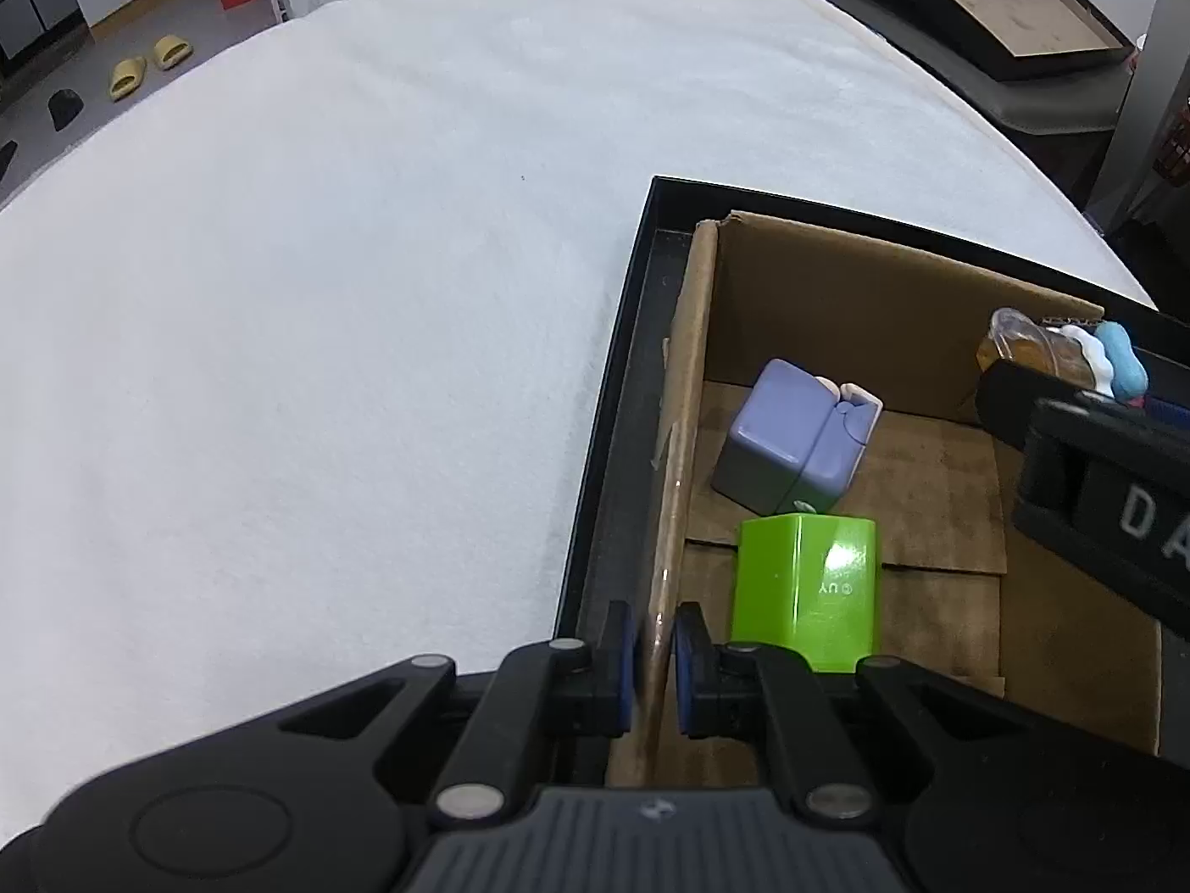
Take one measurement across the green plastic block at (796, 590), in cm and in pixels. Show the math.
Actual size: about 4.3 cm
Endpoints: (735, 586), (875, 597)
Size in pixels = sqrt((875 - 735)^2 + (597 - 586)^2) = 140 px
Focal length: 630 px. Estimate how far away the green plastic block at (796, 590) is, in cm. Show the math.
Distance from the camera = focal length * actual size / size in pixels = 630 * 4.3 / 140 = 19.4 cm
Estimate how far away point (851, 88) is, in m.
0.356
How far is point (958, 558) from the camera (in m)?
0.228
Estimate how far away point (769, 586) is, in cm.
18.2
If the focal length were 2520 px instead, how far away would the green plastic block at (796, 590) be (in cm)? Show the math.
Distance from the camera = focal length * actual size / size in pixels = 2520 * 4.3 / 140 = 77.4 cm
